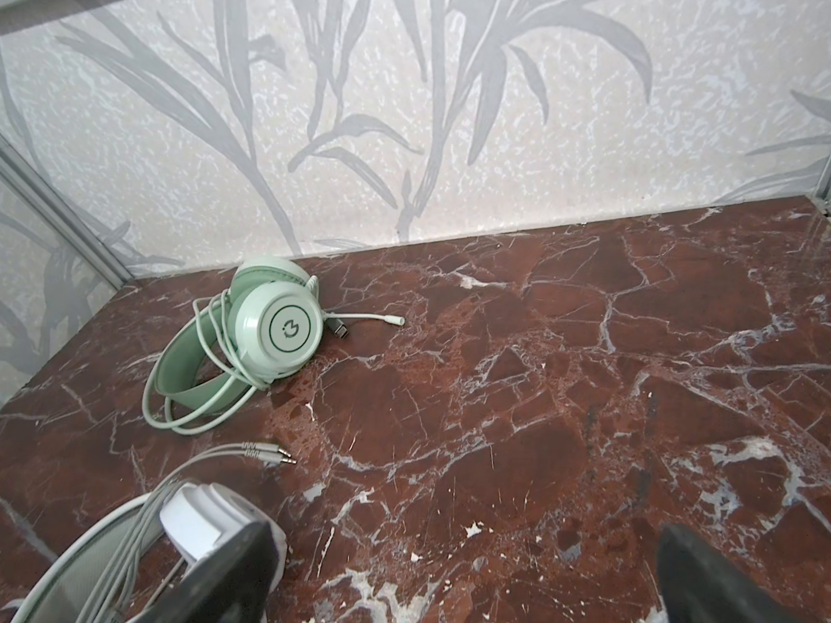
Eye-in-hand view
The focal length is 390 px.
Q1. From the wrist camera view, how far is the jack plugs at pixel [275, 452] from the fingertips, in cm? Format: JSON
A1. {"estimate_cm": 37.3}

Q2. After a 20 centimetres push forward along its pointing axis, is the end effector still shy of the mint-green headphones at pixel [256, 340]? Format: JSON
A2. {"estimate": true}

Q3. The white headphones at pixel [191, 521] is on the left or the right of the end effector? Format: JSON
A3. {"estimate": "left"}

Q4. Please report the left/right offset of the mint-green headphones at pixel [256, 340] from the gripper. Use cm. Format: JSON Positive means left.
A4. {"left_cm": 21.2}

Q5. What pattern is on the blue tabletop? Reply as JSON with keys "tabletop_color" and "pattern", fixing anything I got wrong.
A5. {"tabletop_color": "reddish-brown, not blue", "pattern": "marble-like with pale veins"}

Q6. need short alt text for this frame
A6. Two headsets on a marble-look surface

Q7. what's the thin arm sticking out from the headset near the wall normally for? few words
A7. Microphone for picking up speech

